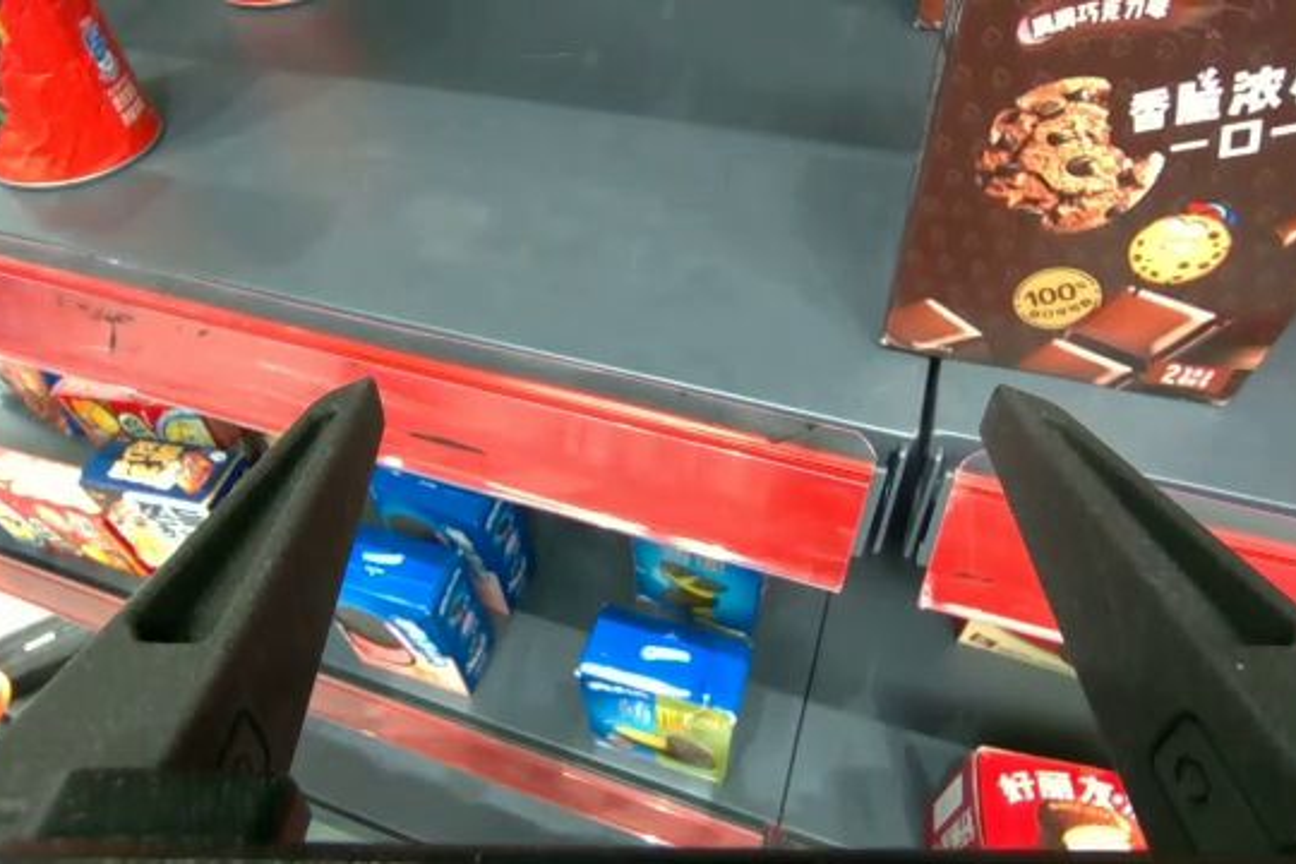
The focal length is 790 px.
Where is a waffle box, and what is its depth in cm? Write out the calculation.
Pixel: (661, 670)
Edges: (580, 674), (738, 712)
Span in pixels = sqrt((738 - 580)^2 + (712 - 674)^2) = 163 px
Physical span: about 9.3 cm
Distance from the camera = focal length * physical span / span in pixels = 790 * 9.3 / 163 = 45.1 cm
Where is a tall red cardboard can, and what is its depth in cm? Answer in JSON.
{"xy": [20, 58], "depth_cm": 27.0}
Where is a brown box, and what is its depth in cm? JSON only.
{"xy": [1160, 169], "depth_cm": 16.2}
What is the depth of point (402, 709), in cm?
55.5
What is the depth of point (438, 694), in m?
0.561
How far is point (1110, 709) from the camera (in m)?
0.090
